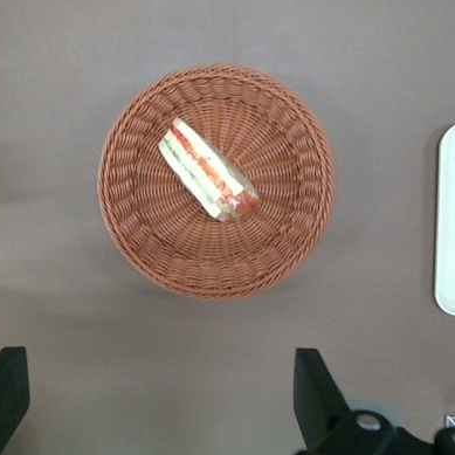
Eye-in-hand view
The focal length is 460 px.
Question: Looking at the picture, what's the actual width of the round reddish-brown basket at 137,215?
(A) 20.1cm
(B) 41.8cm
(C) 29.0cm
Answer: (C)

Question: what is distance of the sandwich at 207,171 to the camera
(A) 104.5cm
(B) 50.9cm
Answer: (B)

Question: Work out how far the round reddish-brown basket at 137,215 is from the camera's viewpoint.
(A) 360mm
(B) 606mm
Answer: (B)

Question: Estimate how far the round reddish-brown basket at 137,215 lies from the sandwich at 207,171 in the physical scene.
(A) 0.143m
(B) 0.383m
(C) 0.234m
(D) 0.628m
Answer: (A)

